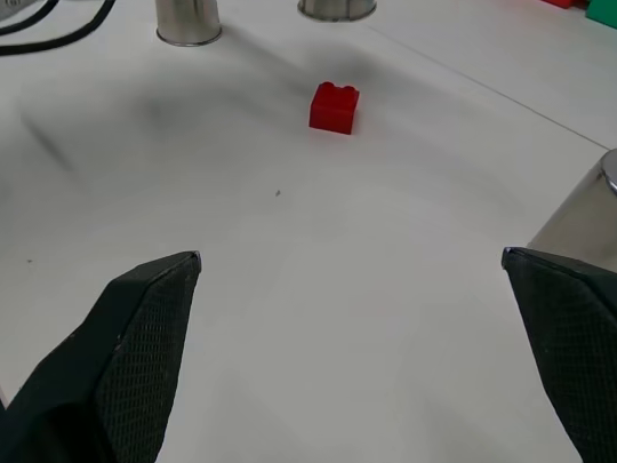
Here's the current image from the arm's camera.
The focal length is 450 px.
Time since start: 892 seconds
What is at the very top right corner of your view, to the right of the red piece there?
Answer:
A green block, partly cut off
Depth-wise, how much farther is point <515, 105> than point <582, 422> in meters?
Answer:
0.296 m
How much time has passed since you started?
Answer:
892 seconds have passed since I started.
Note to self: check how much farther point <504, 114> is from the camera than point <136, 442>. Report lengths in meters.
Answer:
0.292 m
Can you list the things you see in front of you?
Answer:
I see red blocks, a green block, shiny metal cylinders, a black cable and two dark gripper fingers on a white surface.
What depth does the camera see the red block at <335, 108> at in meters?
Answer:
0.312 m
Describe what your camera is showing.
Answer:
My open gripper is above a white tabletop with a small red toy brick, some metallic cylinders, a black cable and part of a green object near the edges.
